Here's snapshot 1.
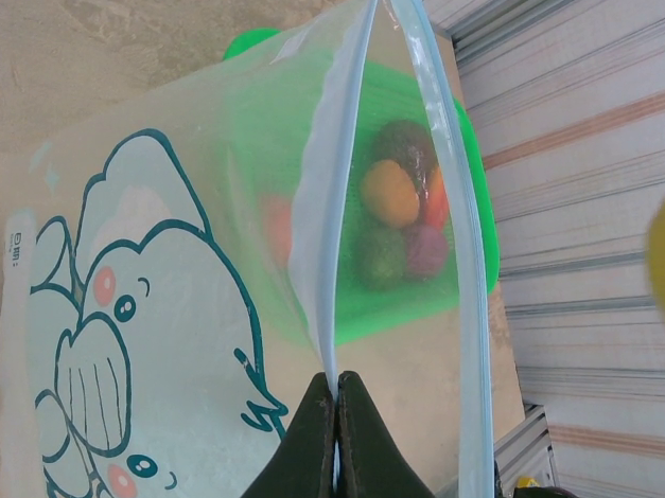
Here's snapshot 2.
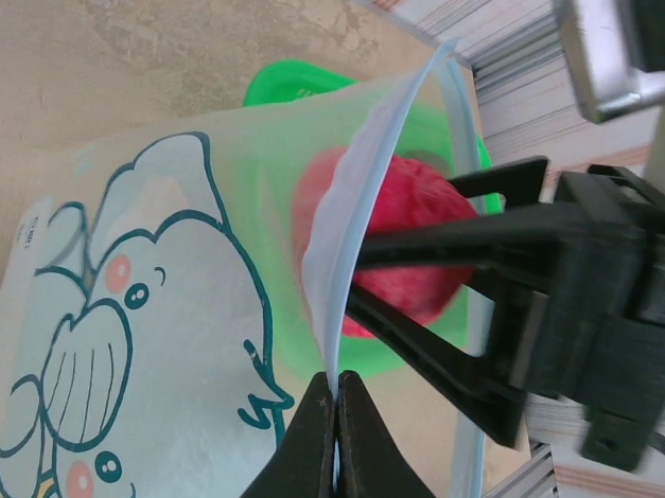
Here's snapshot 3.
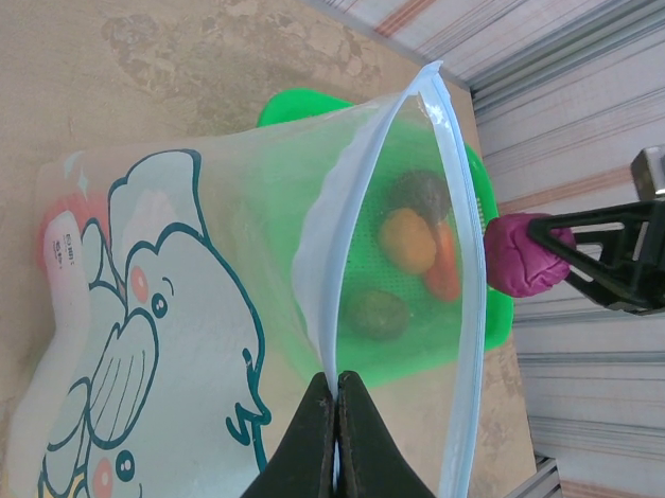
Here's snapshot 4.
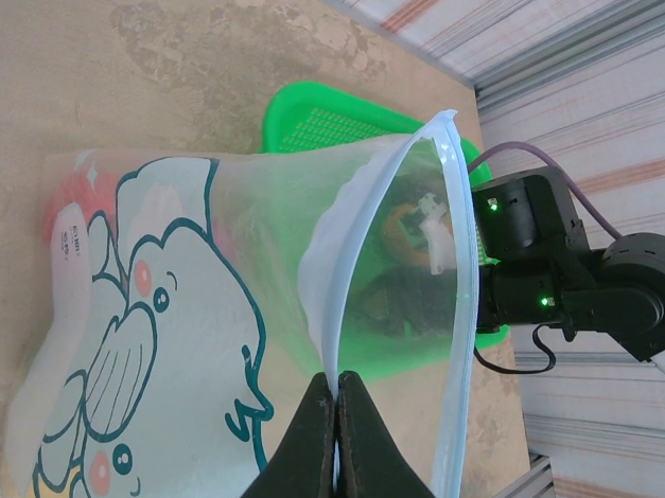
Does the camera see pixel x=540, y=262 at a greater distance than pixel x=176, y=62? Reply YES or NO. NO
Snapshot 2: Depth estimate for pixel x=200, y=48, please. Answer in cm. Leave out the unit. 39.3
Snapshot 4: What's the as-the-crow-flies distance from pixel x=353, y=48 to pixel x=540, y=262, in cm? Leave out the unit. 41.2
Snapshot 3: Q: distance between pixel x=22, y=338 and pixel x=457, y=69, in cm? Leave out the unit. 81.3
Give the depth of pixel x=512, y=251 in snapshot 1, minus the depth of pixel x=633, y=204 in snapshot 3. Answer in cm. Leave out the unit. 50.7
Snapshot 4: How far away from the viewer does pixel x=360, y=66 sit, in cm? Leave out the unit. 58.3
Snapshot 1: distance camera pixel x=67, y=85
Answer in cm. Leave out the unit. 31.6
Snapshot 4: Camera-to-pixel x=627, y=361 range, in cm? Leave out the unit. 67.5
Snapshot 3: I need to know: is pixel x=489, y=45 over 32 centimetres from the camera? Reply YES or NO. YES
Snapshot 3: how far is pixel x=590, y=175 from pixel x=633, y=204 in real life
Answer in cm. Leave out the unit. 51.0
